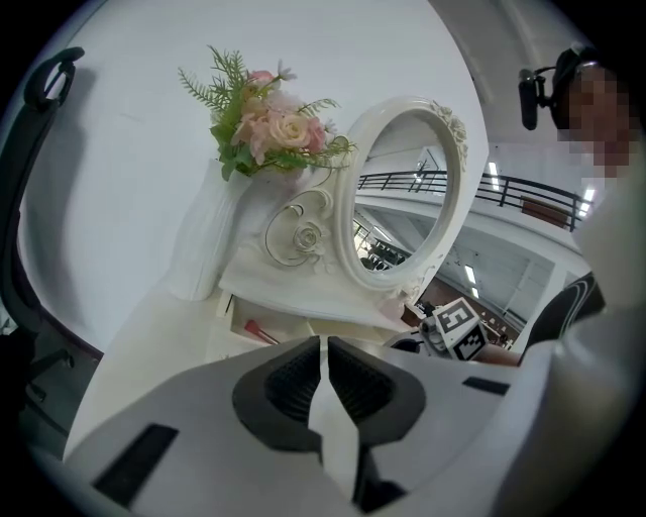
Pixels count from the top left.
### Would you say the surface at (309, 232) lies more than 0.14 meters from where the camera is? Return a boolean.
True

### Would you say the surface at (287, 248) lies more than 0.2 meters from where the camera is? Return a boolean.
True

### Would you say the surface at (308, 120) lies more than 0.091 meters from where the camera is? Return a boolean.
True

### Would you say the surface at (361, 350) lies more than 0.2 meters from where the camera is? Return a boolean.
False

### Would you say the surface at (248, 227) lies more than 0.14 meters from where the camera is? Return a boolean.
True

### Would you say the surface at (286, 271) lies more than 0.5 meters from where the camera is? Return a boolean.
False

